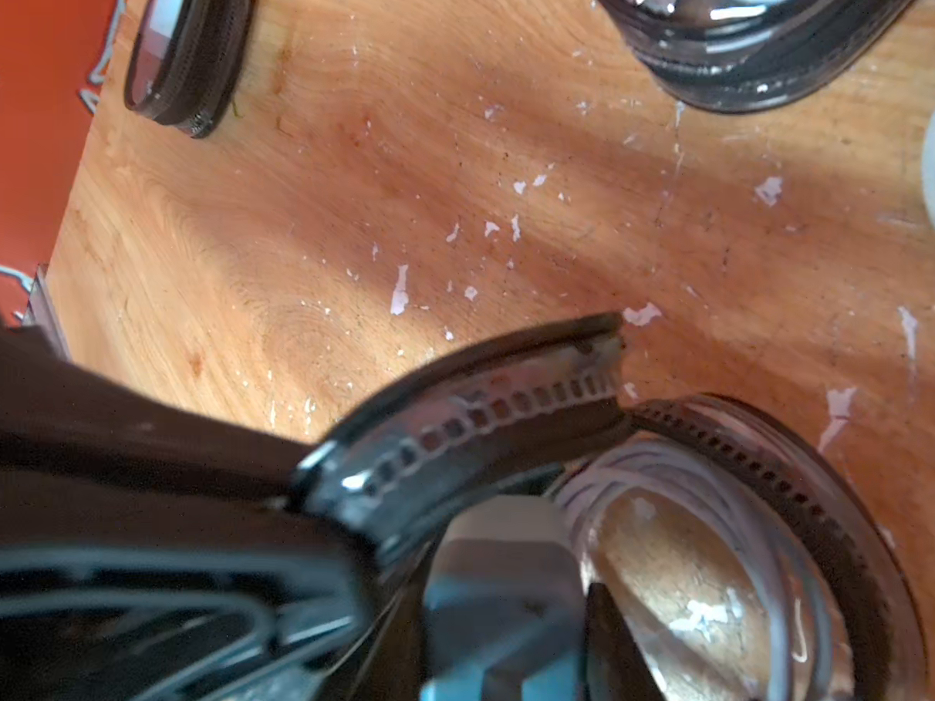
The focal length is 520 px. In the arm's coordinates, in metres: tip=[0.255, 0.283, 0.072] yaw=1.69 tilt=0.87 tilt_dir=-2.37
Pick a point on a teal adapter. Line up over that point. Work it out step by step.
Teal adapter: pixel (503, 588)
Where the gripper would land: (637, 552)
Gap right in the image ≈ 0.009 m, after correcting for the viewing angle (in raw pixels, the point is left of the landing spot)
Gap up in the image ≈ 0.008 m, after correcting for the viewing angle (in raw pixels, the point is below the landing spot)
Image right, in the arm's axes = (cos(yaw), sin(yaw)) = (cos(1.69), sin(1.69)) = (-0.119, 0.993)
Image up, in the arm's axes = (-sin(yaw), cos(yaw)) = (-0.993, -0.119)
Move = gap right * image right + gap up * image up = 0.009 * (-0.119, 0.993) + 0.008 * (-0.993, -0.119) = (-0.009, 0.008) m
Goal = tip + move = (0.255, 0.283) + (-0.009, 0.008) = (0.246, 0.291) m
Distance to move = sqrt((-0.009)^2 + 0.008^2) = 0.012 m
Lined up before the move (within 0.02 m)? 0.012 < 0.02, so yes
